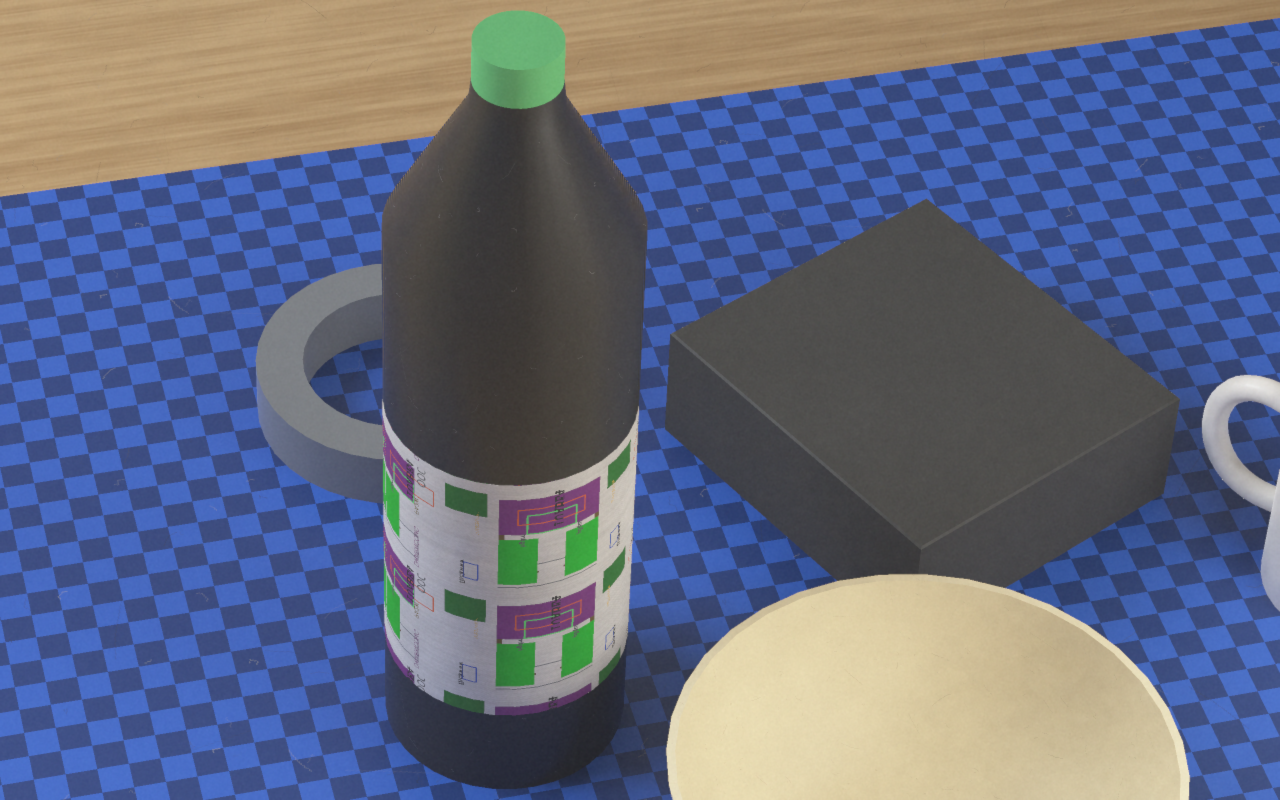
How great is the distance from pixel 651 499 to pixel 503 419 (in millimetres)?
245

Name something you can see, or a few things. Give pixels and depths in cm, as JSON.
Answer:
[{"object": "box", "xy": [919, 409], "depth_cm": 158.4}]

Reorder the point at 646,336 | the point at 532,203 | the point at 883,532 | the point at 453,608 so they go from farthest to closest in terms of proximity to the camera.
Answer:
the point at 646,336, the point at 883,532, the point at 453,608, the point at 532,203

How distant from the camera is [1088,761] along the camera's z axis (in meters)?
1.487

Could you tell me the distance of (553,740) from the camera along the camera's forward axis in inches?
58.94

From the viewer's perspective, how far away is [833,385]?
1.592 meters

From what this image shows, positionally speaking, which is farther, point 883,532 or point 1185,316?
point 1185,316

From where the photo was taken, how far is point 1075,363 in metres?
1.606

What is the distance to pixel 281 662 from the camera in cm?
155.0

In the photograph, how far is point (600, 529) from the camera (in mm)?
1436

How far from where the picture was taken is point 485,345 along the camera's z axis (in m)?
1.359

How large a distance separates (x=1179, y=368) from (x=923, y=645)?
0.233 m

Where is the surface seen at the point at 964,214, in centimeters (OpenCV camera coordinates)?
(13.6, -7.7, 174.7)

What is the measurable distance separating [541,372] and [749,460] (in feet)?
0.818

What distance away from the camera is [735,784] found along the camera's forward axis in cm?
148.0

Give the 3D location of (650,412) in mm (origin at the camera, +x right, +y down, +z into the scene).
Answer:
(4, 5, 1654)

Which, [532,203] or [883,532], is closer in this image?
[532,203]

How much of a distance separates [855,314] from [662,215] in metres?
0.146
